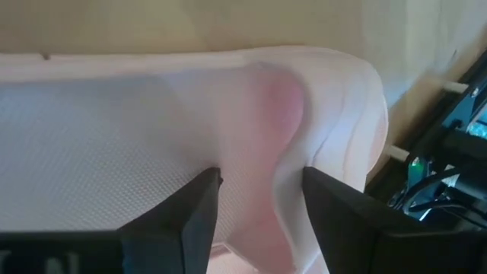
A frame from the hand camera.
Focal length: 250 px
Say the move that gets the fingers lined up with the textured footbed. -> 5.8 centimeters left, 2.7 centimeters up
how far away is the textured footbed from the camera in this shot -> 9.4 centimeters
